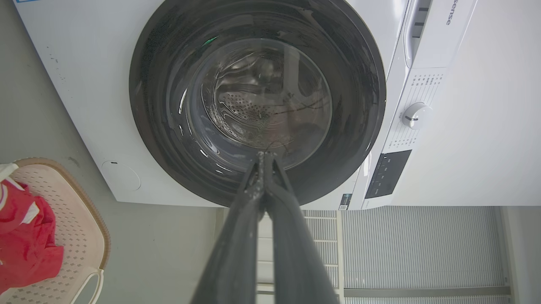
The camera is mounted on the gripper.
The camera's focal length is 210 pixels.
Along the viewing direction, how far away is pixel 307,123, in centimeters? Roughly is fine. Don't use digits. Forty-seven centimetres
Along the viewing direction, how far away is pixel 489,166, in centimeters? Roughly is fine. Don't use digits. Fifty-nine centimetres
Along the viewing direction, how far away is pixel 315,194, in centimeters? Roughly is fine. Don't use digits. Fifty centimetres
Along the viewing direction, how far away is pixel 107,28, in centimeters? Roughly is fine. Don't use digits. Thirty-seven centimetres
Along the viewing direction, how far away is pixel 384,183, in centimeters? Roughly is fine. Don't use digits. Fifty-seven centimetres
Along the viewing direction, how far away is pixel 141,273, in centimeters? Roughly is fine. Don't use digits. Eighty centimetres
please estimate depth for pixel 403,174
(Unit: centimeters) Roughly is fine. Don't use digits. Fifty-nine centimetres
